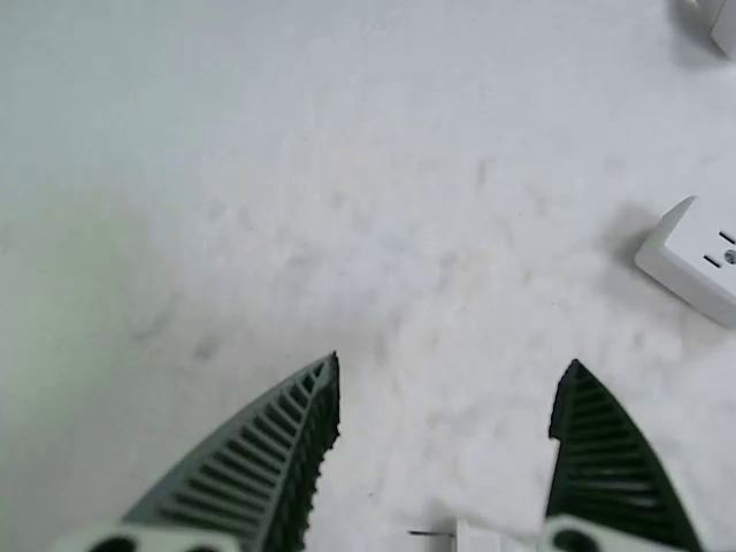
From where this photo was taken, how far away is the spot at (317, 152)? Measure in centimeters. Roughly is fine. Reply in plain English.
Its depth is about 21cm.
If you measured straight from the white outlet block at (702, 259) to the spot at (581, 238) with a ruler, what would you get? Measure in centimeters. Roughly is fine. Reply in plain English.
Best guess: 4cm.
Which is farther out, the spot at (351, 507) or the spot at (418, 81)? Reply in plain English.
The spot at (418, 81) is further.
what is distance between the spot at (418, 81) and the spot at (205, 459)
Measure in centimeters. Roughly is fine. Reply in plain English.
approx 18cm
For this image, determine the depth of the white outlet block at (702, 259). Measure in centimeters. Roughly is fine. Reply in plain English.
Approximately 18cm.
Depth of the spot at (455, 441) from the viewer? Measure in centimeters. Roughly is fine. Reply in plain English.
Looks like 17cm.
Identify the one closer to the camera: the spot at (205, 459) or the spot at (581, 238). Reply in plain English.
The spot at (205, 459) is closer to the camera.
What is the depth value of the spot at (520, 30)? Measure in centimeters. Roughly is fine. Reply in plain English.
The spot at (520, 30) sits about 23cm away.
